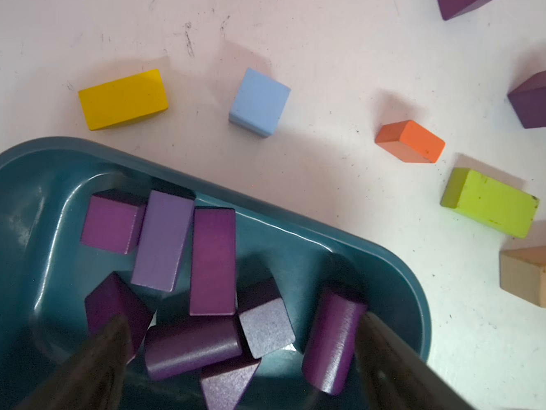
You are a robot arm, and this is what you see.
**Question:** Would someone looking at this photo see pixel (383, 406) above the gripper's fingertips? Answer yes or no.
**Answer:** No.

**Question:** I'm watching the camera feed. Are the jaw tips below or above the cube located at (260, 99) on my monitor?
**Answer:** Below.

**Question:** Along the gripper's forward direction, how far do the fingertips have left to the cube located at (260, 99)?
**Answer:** 10.8 cm.

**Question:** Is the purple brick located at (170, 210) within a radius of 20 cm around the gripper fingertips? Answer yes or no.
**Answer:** Yes.

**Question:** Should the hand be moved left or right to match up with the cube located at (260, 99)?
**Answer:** Right.

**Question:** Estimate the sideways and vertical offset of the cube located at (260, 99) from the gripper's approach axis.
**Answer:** Right: 1.2 cm; up: 5.0 cm.

